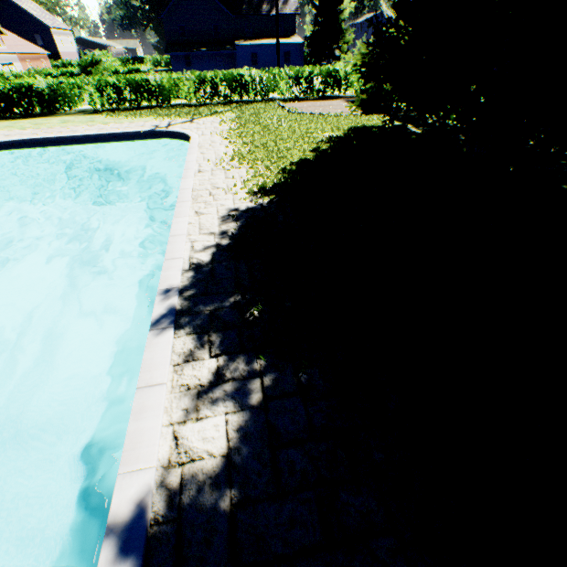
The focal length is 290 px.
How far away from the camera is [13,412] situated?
5407 mm

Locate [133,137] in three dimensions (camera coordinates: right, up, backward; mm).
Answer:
(-7084, 6834, -13715)

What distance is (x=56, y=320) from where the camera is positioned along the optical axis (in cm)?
751

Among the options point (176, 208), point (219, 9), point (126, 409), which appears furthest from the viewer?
point (219, 9)

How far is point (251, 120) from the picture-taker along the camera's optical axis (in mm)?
14942

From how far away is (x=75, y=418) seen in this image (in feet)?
17.3

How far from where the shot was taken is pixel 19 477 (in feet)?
14.8

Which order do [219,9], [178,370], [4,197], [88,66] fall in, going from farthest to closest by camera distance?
[219,9], [88,66], [4,197], [178,370]

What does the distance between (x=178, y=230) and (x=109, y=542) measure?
4808mm

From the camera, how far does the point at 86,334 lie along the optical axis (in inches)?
278

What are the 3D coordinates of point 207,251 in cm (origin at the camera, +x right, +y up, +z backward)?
(-139, 58, -529)

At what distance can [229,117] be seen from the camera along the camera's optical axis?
1576 centimetres

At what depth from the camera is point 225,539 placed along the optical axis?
2.15 metres

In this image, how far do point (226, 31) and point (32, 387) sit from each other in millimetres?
56895

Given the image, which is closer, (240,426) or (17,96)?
(240,426)

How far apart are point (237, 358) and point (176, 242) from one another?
299cm

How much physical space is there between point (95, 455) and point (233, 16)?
191 ft

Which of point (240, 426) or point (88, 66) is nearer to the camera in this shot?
point (240, 426)

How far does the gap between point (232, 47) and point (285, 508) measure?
55.8 meters

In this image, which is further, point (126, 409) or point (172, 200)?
point (172, 200)

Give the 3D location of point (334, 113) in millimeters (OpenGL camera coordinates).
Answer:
(2680, 9057, -15726)

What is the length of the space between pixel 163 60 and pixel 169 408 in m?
85.1

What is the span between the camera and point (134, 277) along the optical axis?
9042 millimetres
